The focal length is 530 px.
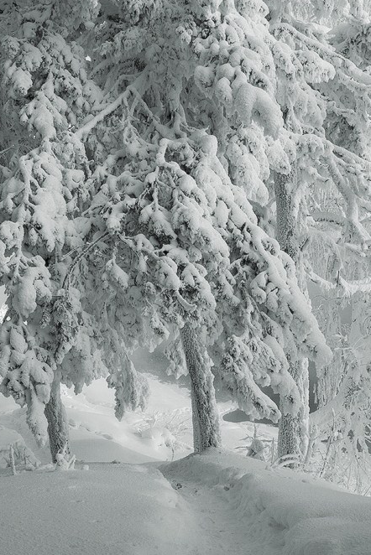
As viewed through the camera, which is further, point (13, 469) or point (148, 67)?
point (148, 67)

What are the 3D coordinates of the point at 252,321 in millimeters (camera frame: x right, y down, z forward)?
(705, 466, 5575)

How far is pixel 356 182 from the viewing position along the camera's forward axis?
295 inches

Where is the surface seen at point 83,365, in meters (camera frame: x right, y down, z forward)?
(-1.11, 0.95, 5.73)

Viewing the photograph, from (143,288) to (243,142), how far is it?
2175 mm

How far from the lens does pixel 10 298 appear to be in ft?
18.1

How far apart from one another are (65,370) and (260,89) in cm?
363

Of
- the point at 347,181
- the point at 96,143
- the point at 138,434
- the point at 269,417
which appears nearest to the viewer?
the point at 269,417

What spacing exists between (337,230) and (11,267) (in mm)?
5626

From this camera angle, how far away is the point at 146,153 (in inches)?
244

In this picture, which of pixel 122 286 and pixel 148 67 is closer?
pixel 122 286

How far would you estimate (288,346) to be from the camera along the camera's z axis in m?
5.73

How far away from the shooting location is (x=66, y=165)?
6.13 m

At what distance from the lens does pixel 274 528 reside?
3.28 meters

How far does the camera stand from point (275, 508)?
366 cm

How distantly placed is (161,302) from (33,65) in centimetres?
303

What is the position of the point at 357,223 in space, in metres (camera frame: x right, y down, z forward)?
(2.36, -0.74, 7.23)

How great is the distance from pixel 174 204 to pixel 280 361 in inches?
78.1

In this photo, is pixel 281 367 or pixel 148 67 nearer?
pixel 281 367

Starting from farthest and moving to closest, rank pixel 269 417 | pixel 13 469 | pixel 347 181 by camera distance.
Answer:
pixel 347 181
pixel 269 417
pixel 13 469

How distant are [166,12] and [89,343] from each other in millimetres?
3846

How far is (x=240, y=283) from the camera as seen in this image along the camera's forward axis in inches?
222

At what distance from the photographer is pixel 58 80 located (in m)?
6.09
